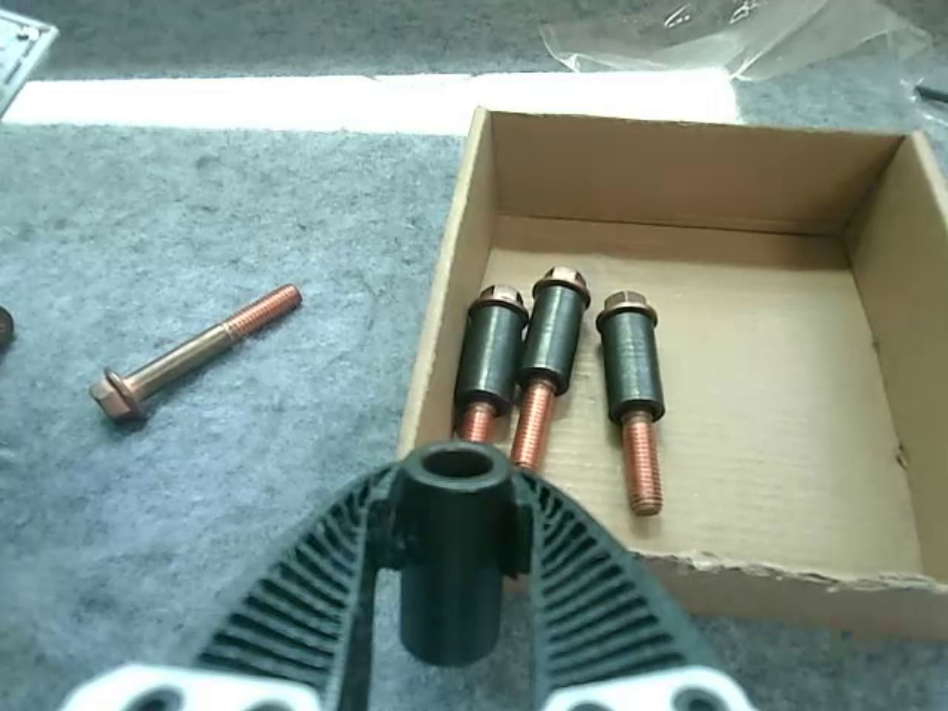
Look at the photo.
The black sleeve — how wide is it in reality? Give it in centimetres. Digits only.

2.3

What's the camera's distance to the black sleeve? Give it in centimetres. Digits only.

11.5

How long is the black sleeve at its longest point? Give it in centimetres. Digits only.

4.0

